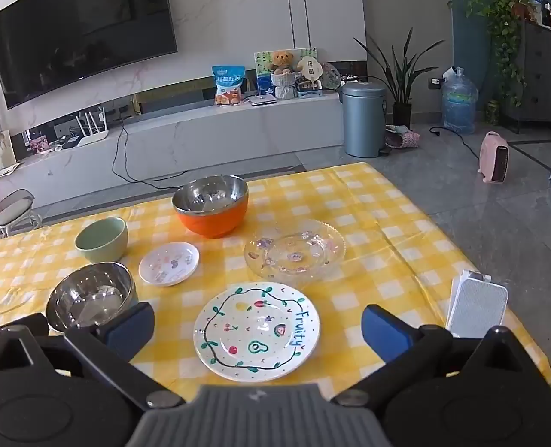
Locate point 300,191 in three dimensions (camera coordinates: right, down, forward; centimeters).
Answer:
(4.9, -6.3, 62.6)

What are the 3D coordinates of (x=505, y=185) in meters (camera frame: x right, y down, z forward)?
(1.196, -0.204, 1.353)

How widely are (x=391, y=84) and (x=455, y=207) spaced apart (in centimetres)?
98.6

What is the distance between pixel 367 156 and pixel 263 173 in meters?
0.580

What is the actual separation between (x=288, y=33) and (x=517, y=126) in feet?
6.325

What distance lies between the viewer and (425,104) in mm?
2091

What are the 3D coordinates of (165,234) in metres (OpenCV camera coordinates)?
(-0.193, 0.018, 0.545)

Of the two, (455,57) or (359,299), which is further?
(455,57)

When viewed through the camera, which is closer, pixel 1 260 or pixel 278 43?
pixel 1 260

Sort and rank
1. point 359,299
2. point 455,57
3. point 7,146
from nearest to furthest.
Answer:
point 359,299
point 7,146
point 455,57

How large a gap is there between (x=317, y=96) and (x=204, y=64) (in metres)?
0.688

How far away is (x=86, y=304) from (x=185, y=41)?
1727 millimetres

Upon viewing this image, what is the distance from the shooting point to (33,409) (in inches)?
1.60

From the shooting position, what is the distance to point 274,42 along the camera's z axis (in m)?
1.705

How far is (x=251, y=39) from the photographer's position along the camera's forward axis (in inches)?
65.83

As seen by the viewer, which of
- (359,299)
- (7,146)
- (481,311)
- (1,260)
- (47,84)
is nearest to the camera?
(481,311)

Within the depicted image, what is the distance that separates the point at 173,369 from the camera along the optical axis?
0.318m

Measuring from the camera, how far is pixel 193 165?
177.2 centimetres

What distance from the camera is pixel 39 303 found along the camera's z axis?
412mm

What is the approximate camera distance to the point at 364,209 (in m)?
0.551

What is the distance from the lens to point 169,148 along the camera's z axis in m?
1.689

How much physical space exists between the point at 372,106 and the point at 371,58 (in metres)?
0.569

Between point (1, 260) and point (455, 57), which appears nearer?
point (1, 260)
